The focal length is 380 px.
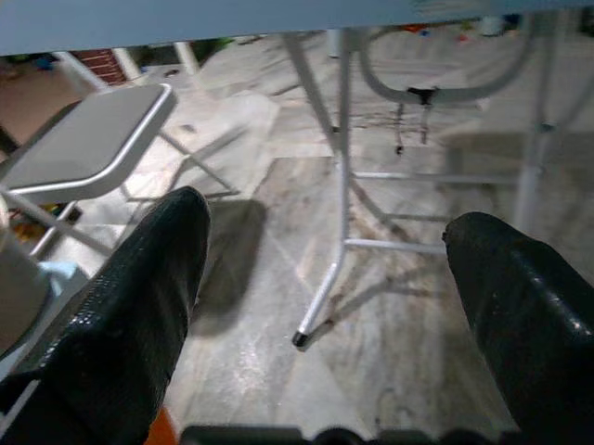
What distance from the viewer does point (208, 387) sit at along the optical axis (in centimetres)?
85.2

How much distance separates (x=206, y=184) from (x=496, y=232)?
4.370ft

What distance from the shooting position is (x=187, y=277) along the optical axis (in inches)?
3.26

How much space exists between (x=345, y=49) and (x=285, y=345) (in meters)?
0.65

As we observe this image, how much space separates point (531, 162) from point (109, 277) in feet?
2.47

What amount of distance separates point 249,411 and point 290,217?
21.52 inches

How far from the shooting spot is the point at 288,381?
32.27 inches

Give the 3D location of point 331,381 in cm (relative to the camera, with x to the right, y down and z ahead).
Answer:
(7.3, 34.6, 79.9)

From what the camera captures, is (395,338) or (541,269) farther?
(395,338)

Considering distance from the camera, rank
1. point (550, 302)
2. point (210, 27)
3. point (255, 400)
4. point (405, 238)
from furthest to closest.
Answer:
point (405, 238) → point (255, 400) → point (210, 27) → point (550, 302)

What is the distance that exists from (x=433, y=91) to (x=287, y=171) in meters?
0.68

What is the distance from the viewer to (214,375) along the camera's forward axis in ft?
2.85

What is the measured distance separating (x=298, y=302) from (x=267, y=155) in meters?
0.64

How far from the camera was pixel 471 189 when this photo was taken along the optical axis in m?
1.06

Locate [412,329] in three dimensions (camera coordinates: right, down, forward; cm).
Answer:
(25.5, 24.5, 83.1)

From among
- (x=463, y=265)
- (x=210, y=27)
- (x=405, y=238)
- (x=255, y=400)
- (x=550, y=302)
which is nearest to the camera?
(x=550, y=302)

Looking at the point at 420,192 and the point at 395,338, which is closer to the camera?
the point at 395,338

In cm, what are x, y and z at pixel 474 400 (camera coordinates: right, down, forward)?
(34.0, 34.7, 71.8)

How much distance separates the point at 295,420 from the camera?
76.6cm

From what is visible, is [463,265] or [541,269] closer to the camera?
[541,269]

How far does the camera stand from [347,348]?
0.84 metres

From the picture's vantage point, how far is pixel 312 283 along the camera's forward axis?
969 millimetres

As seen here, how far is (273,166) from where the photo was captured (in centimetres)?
133.2
